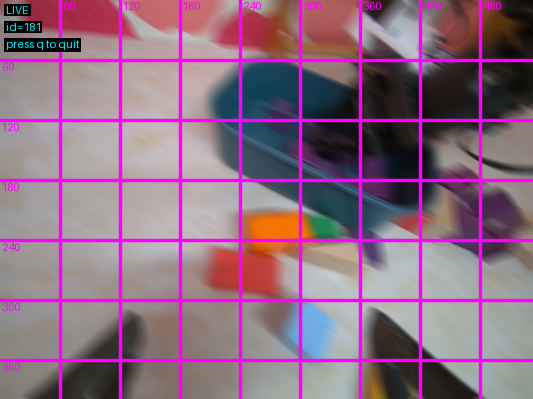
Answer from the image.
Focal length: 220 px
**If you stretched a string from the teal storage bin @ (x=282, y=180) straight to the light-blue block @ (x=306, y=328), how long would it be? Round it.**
about 0.13m

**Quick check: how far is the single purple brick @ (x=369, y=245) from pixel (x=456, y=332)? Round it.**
about 0.10m

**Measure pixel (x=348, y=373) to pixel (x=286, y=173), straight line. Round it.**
about 0.16m

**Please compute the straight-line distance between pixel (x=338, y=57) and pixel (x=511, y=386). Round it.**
about 0.52m

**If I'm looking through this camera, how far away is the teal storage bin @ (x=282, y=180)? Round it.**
about 0.23m

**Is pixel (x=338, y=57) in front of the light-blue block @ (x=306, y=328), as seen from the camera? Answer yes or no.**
no

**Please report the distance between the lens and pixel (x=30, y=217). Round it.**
about 0.19m

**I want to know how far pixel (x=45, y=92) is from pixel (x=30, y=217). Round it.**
about 0.19m

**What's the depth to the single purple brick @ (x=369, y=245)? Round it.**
about 0.23m

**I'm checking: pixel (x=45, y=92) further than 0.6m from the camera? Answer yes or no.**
no

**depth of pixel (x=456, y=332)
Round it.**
about 0.22m

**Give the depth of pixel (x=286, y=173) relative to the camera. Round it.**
about 0.22m

